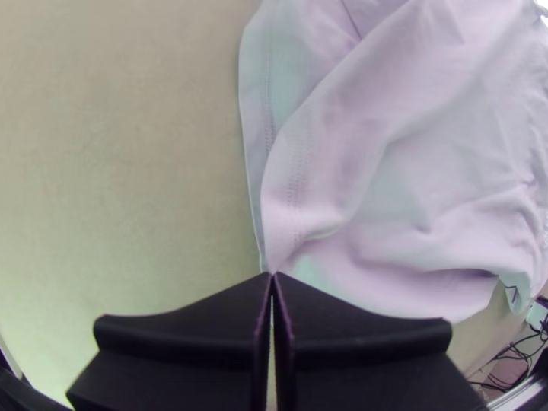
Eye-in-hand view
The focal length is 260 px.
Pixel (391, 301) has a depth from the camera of 17.7 centimetres.
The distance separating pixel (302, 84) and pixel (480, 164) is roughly 16.9 centimetres.
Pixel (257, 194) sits 15.4 centimetres from the camera.
